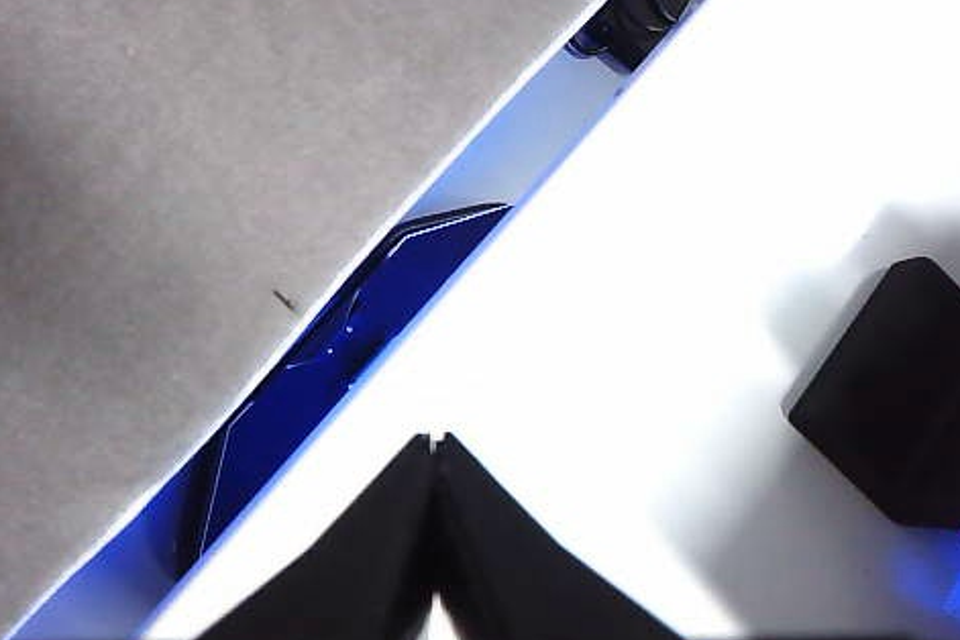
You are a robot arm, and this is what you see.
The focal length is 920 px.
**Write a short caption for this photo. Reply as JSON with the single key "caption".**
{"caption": "A black gripper over a bright white surface, with a dark angular object to the right"}

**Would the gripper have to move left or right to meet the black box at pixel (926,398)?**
right

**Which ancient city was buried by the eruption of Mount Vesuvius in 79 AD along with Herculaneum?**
Pompeii was buried along with Herculaneum.

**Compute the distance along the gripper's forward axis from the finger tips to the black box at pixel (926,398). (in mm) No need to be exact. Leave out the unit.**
192

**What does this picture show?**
It shows a black gripper over a brightly lit white surface, with a dark angular object at the right and a diagonal blue-tinted gap containing dark objects beside a grey area.

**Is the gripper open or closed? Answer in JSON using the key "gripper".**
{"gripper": "closed"}

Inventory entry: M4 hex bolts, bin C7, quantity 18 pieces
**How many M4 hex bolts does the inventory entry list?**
The entry lists 18 pieces.

